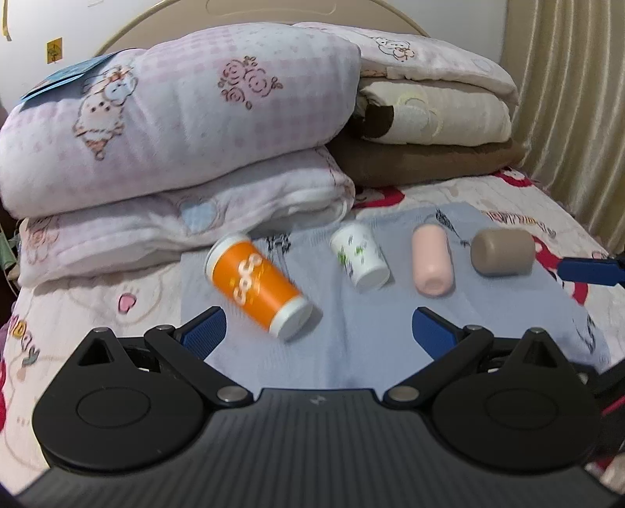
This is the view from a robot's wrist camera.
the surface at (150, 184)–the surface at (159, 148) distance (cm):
6.5
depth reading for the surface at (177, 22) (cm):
60.2
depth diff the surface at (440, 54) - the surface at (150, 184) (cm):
17.3
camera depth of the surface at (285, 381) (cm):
30.5
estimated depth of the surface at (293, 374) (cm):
31.3
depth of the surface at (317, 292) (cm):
40.8
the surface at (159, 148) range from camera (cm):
33.7
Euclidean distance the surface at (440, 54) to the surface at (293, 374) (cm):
72.3
